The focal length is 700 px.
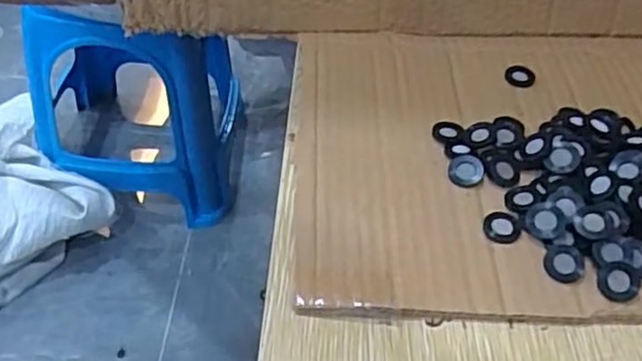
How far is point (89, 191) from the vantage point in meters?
1.170

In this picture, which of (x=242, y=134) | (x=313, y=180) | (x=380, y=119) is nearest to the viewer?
(x=313, y=180)

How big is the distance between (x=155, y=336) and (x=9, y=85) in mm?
833

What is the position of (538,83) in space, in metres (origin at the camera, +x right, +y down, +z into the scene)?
(0.139, -0.063, 0.446)

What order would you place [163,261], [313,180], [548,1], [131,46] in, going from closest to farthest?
[313,180], [548,1], [131,46], [163,261]

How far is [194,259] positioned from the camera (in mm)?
1258

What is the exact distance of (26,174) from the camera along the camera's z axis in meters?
1.201

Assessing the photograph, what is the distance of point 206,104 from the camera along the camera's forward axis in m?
1.208

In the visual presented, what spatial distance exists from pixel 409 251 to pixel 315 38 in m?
0.193

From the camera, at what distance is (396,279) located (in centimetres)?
33.9

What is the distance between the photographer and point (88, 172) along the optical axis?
3.991 feet

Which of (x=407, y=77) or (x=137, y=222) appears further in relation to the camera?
(x=137, y=222)

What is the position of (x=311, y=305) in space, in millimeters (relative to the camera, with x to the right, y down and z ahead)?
(-5, 58, 333)

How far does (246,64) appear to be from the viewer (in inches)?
57.71

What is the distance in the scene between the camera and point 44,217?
3.741 ft

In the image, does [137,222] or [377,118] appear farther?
[137,222]

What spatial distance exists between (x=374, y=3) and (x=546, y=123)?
148 millimetres

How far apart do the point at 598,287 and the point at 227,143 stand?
3.324 feet

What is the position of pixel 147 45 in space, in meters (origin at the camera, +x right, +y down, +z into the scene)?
(-0.282, -0.220, 1.107)

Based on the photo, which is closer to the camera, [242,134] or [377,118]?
[377,118]

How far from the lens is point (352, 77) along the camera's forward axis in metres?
0.455

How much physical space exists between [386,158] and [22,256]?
2.995 ft

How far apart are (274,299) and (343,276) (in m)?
0.034
